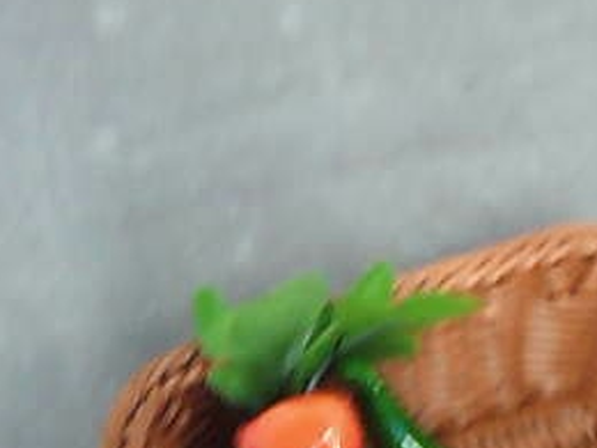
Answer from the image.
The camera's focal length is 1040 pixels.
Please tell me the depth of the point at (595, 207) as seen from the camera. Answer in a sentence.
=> I'd say 429 millimeters.
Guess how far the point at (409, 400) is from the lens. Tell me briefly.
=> Roughly 347 millimeters from the viewpoint.
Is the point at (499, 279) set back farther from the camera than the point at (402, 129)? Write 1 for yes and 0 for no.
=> 0
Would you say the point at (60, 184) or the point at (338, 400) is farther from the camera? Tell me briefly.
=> the point at (60, 184)
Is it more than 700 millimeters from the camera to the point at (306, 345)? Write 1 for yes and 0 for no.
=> 0
